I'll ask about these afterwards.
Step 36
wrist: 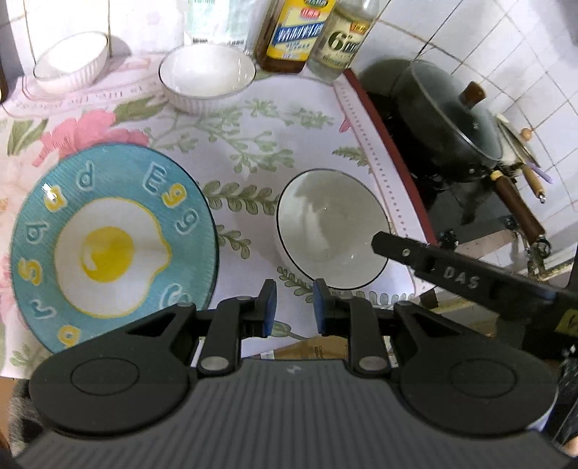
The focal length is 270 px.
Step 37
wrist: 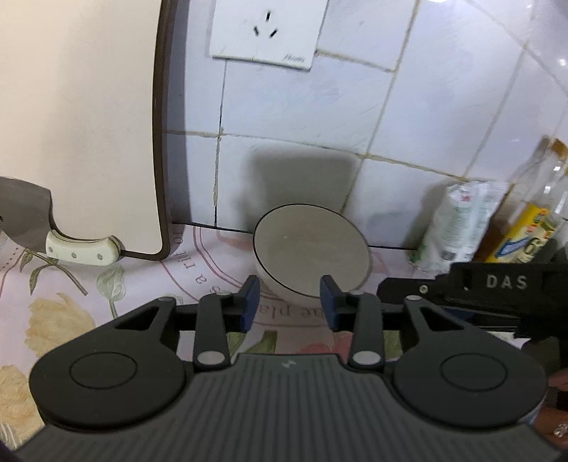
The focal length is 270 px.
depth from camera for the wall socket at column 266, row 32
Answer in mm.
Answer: 177 mm
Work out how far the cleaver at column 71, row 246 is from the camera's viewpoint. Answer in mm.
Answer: 231 mm
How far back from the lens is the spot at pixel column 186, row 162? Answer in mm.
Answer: 268 mm
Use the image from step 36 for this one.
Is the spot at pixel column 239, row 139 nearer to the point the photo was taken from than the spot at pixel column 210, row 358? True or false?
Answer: False
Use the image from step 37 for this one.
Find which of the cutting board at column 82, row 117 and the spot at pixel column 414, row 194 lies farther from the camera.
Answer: The spot at pixel column 414, row 194
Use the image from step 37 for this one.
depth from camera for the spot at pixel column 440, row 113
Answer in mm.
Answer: 233 mm
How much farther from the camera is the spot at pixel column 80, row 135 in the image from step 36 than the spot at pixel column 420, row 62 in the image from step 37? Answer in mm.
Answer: 52 mm
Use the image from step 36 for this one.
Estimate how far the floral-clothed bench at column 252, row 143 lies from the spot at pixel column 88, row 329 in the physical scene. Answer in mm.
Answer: 275 mm
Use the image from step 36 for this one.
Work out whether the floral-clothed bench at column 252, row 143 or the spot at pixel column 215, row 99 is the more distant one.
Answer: The floral-clothed bench at column 252, row 143
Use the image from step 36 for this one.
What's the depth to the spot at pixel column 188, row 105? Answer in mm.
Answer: 269 mm
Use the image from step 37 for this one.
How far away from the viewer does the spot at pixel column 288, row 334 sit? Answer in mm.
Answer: 247 mm
